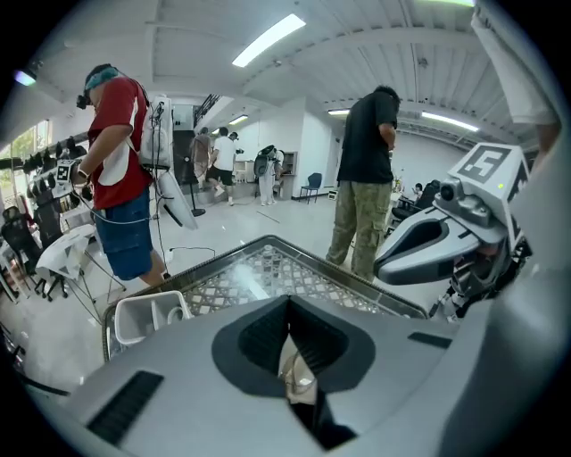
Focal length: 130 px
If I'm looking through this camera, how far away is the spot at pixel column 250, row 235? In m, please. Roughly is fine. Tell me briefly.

About 1.9 m from the camera.

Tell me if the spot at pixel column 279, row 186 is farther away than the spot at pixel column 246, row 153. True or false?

False

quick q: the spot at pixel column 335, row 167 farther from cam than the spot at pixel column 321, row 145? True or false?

True

